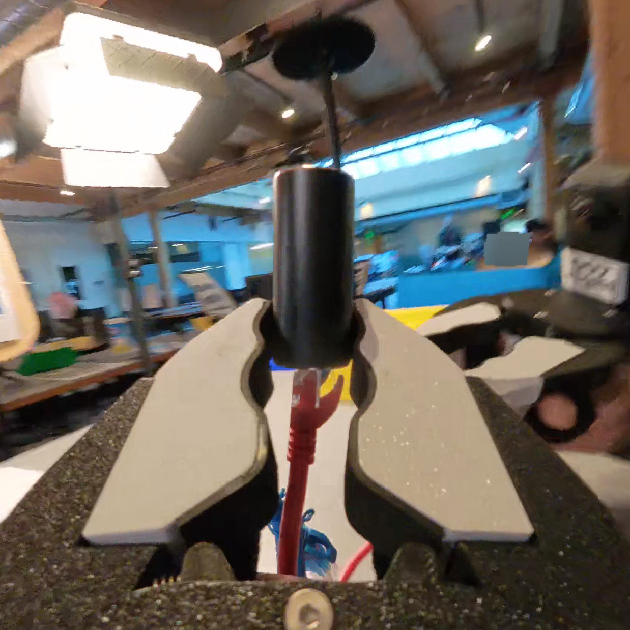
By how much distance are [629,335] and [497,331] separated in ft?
0.232

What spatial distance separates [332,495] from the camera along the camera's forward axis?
354 mm

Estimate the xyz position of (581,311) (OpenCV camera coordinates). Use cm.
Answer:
(16.4, -0.1, 25.4)

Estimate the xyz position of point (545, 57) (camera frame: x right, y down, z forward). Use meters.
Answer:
(2.696, -2.990, 5.015)

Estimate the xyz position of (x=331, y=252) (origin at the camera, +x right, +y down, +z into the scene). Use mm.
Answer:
(4, -15, 105)

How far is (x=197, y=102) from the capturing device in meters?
0.713

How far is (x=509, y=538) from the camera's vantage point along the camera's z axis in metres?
0.061

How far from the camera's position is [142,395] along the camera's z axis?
0.087 m

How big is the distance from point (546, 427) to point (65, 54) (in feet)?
2.191

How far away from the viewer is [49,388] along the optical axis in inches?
64.42

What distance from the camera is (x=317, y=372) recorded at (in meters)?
0.113

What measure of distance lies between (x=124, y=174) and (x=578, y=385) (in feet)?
2.606

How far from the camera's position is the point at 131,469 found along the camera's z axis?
70 millimetres

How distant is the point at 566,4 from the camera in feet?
14.510

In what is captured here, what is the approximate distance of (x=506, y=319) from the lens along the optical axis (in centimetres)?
26.6
